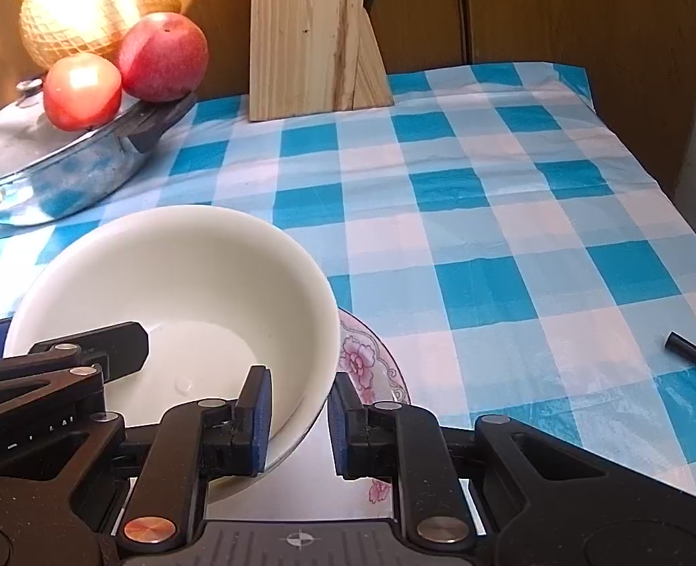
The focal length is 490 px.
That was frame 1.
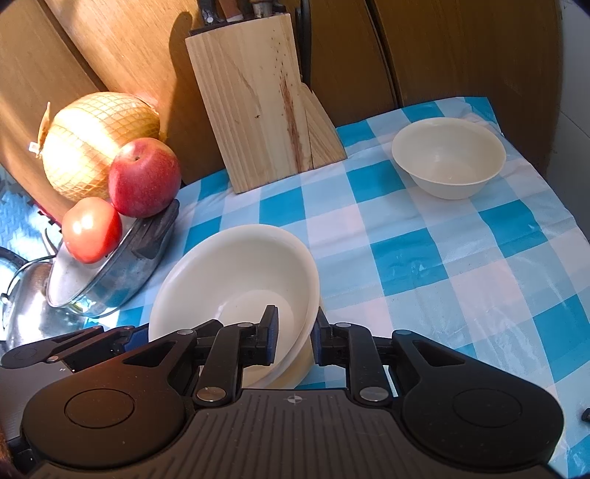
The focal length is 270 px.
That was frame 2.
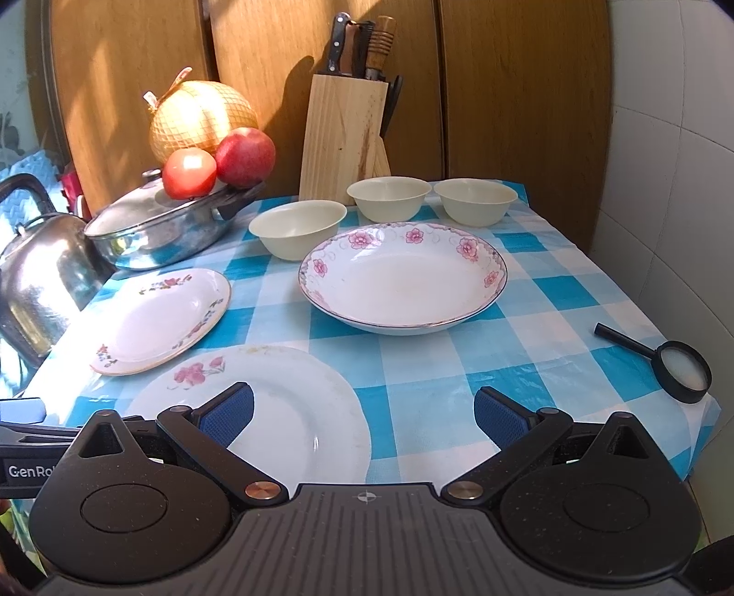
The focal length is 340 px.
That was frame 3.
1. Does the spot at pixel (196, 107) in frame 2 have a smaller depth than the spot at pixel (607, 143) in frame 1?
Yep.
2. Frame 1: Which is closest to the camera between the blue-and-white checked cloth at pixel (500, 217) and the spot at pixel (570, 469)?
spot at pixel (570, 469)
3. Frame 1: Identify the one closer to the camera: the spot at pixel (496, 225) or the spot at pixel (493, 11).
spot at pixel (496, 225)
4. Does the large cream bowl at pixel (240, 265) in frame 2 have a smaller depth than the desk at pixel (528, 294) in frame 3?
Yep.
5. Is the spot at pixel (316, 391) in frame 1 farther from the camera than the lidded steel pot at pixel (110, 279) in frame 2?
Nope.
